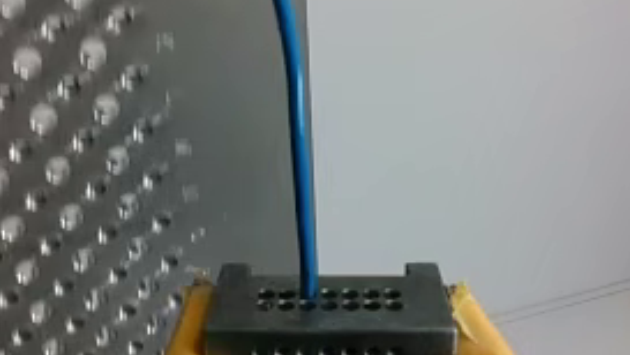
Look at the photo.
### From the camera's viewpoint, is pixel (220, 146) closer in than pixel (377, 100)? Reply YES or NO.
YES

### What distance is pixel (465, 70) from the camera at? (in centimetres) A rough figure will do.
107

### In this photo, does pixel (190, 111) lie less than 10 cm from the point the shot was taken from? Reply YES or NO.
NO

### Depth-wise, which is further back, pixel (190, 224) or pixel (414, 44)?
pixel (414, 44)

### In this picture, how far from the camera is pixel (573, 323)? (in centimetres) A rough figure will do.
136

